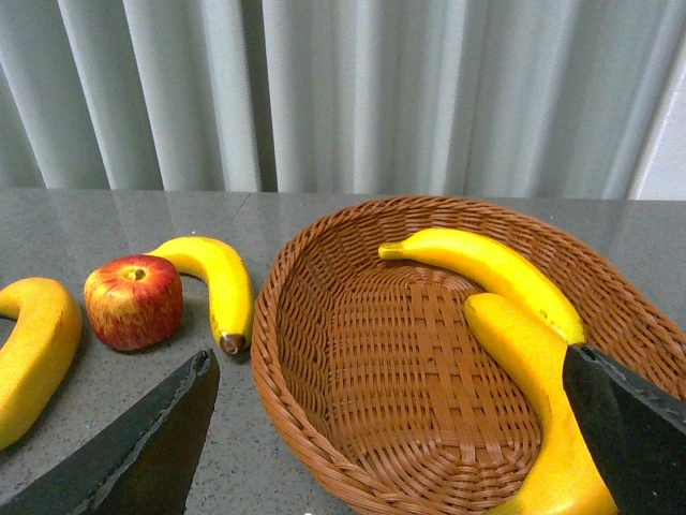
Determine if the yellow banana located at x=479, y=258 is positioned left of the end effector. Format: JSON
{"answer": false}
How far from the tips of my gripper is the wicker basket located at x=379, y=388? Report lengths in cm. Format: JSON
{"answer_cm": 19.5}
How much distance separates the camera from the yellow banana located at x=479, y=258? Report lengths in cm. Format: JSON
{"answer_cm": 37.6}
